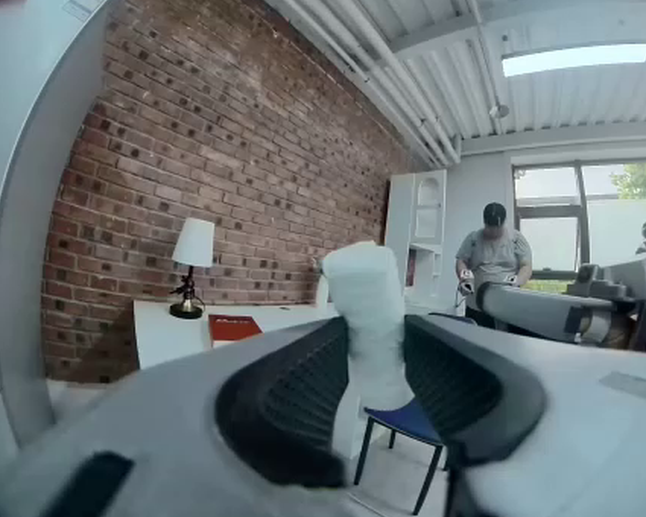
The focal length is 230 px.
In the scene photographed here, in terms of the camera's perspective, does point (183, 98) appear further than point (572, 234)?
No

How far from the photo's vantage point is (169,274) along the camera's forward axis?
3.266ft

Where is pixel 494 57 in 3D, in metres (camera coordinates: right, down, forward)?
(1.359, -1.616, 1.072)

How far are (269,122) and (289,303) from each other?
1101 mm

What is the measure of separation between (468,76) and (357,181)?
1587mm

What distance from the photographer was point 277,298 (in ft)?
4.629

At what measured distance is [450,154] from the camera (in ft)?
7.585

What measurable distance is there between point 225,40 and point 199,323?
1404 millimetres

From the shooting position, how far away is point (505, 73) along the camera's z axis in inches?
38.19

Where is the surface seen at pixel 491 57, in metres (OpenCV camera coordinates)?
(1.333, -1.615, 1.083)

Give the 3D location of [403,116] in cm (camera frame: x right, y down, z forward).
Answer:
(82.5, -150.5, 202.2)

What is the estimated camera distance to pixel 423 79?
1.710m

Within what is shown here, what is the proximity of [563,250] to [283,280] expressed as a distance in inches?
124.53

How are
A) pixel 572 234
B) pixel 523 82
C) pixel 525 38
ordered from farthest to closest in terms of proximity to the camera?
pixel 572 234
pixel 523 82
pixel 525 38

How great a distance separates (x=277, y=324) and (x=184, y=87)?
118.8 centimetres

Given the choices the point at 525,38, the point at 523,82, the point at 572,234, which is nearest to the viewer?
the point at 525,38

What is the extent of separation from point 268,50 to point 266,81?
222 mm

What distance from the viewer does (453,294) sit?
8.596ft

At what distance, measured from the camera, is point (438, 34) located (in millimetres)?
1047

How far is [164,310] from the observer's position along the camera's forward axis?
0.893 meters

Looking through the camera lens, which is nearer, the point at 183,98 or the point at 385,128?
the point at 183,98

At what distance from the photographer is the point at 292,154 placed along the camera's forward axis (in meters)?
1.348

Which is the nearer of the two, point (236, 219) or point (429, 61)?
point (236, 219)
